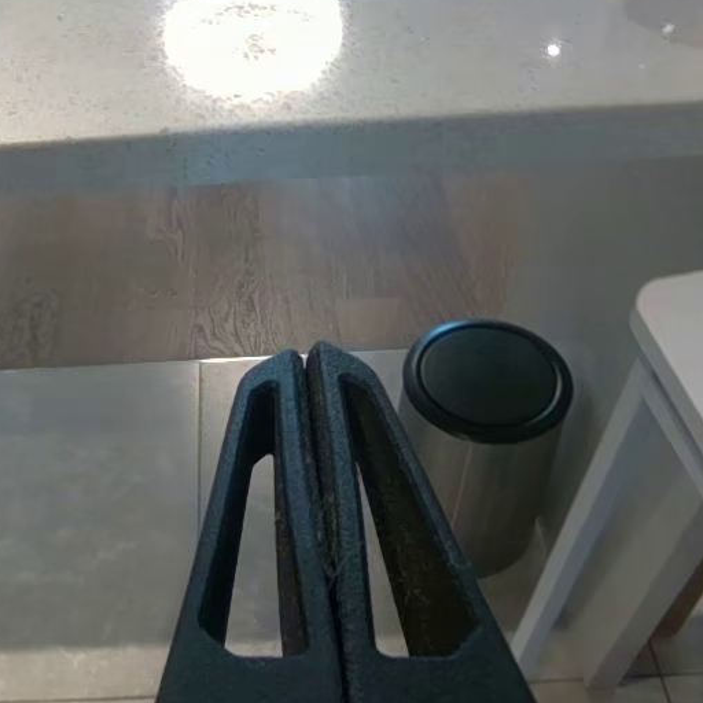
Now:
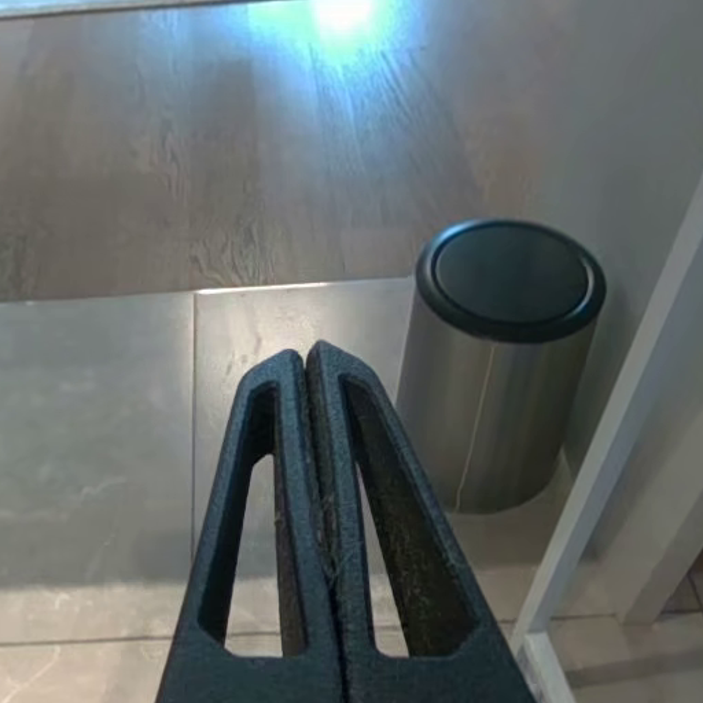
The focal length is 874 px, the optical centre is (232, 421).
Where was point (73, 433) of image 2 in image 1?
[88, 498]
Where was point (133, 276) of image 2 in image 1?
[142, 344]
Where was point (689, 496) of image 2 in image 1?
[641, 586]
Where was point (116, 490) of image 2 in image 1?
[127, 555]
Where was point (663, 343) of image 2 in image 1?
[601, 499]
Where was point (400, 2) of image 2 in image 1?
hidden
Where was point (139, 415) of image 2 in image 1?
[148, 482]
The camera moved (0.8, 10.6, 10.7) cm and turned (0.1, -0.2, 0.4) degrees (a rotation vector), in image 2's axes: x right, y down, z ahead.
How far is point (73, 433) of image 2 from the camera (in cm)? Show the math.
In image 1: (88, 498)
Lens distortion: small
Without the rotation = (88, 498) rotated by (-0.1, 0.2, -0.4) degrees = (92, 500)
Shift in y = 500 - 433 = 67 px
Pixels from centre = 500 - 421 = 79 px
Depth = (focal length × move down - pixels from centre × move ahead) / shift = (874 × 10.6 - 79 × 10.7) / 67 = (9264.4 - 845.3) / 67 = 8419.1 / 67 = 125.7 cm
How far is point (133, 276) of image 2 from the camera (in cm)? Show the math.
In image 1: (142, 344)
Lens distortion: small
Without the rotation = (142, 344) rotated by (-0.1, 0.2, -0.4) degrees = (145, 346)
Shift in y = 346 - 276 = 70 px
Pixels from centre = 346 - 421 = -75 px
Depth = (focal length × move down - pixels from centre × move ahead) / shift = (874 × 10.6 - (-75) × 10.7) / 70 = (9264.4 - (-802.5)) / 70 = 10066.9 / 70 = 143.8 cm
